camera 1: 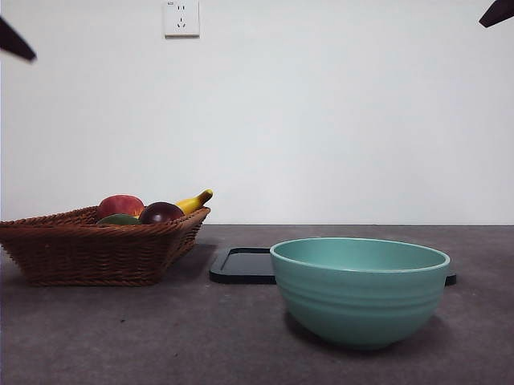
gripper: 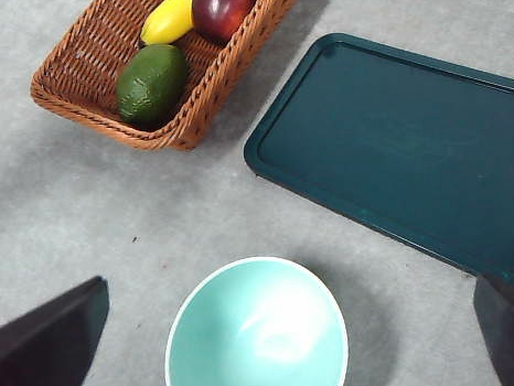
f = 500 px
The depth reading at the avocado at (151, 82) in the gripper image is forty-five centimetres.
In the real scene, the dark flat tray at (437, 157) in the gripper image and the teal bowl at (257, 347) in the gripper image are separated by twenty centimetres, point to point.
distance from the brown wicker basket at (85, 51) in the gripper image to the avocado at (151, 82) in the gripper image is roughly twelve centimetres
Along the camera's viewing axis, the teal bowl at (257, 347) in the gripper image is thirty-eight centimetres out.
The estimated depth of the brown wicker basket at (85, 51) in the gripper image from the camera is fifty-two centimetres.
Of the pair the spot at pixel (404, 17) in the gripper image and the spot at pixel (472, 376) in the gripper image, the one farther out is the spot at pixel (404, 17) in the gripper image.
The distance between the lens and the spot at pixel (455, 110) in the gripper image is forty centimetres.
